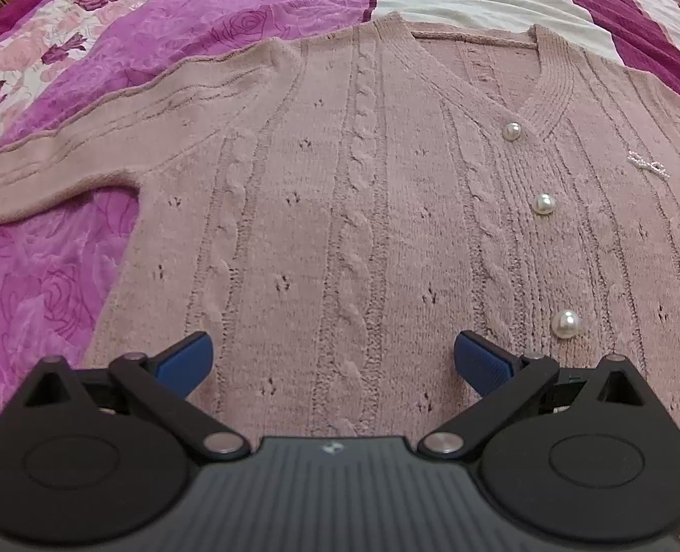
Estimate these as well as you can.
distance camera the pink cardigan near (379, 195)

7.9 inches

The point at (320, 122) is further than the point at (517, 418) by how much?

6.6 inches

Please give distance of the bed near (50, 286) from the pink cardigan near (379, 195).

8.5 inches

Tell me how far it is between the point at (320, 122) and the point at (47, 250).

8.5 inches

